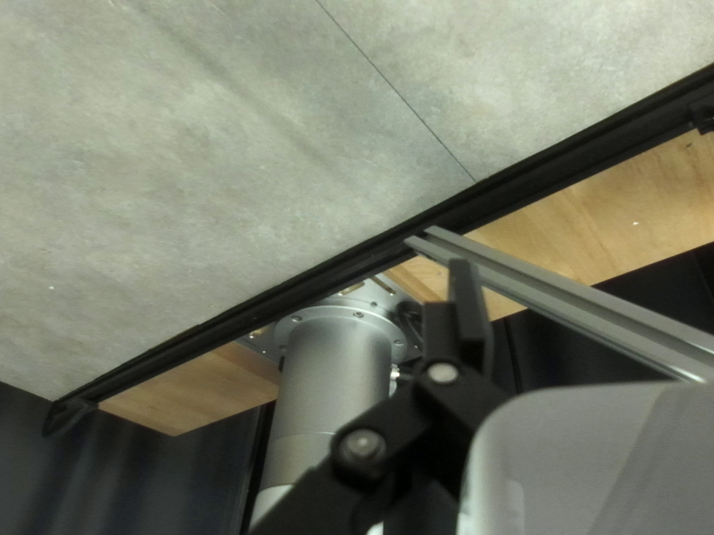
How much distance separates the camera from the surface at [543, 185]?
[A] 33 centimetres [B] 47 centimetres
[A]
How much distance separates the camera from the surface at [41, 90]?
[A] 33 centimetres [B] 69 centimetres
[A]
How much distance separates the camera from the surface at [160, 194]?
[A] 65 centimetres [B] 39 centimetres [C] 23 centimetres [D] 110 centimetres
[B]
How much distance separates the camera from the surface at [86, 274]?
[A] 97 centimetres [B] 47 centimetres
[B]
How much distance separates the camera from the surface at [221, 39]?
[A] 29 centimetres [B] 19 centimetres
[A]
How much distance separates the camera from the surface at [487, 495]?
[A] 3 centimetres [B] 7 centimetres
[B]
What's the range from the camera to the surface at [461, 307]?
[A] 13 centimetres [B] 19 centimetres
[A]
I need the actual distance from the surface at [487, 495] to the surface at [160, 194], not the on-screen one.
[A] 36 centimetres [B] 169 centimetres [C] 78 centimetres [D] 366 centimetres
[A]
